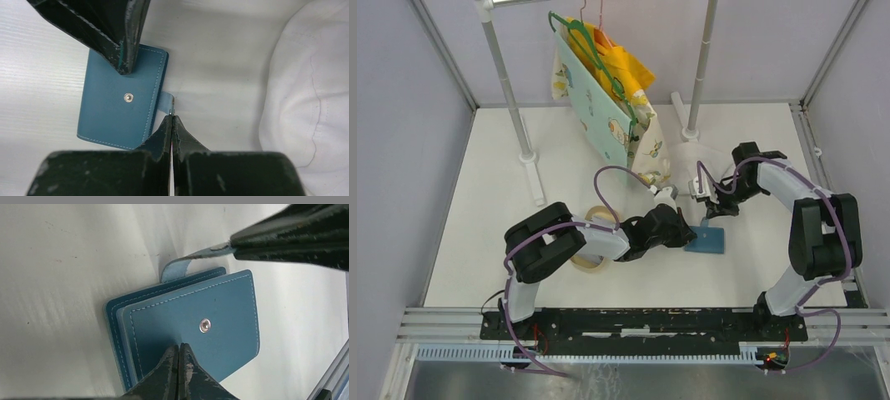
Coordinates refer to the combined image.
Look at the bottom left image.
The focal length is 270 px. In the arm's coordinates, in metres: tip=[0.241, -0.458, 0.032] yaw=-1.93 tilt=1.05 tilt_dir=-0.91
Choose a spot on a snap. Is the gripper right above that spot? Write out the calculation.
Snap: pixel (204, 326)
Spot straight below the gripper: (152, 345)
Error right in the image ≈ 0.020 m
Error up in the image ≈ 0.011 m
Image right, in the arm's axes = (cos(yaw), sin(yaw)) = (cos(-1.93), sin(-1.93)) = (-0.352, -0.936)
Image up, in the arm's axes = (-sin(yaw), cos(yaw)) = (0.936, -0.352)
Move = error right × image right + error up × image up = 0.020 × (-0.352, -0.936) + 0.011 × (0.936, -0.352) = (0.003, -0.023) m
New position = tip + move = (0.241, -0.458) + (0.003, -0.023) = (0.244, -0.481) m
Distance to move = √(0.003² + (-0.023)²) = 0.023 m
Lined up (within 0.02 m)? 0.023 ≥ 0.02, so no
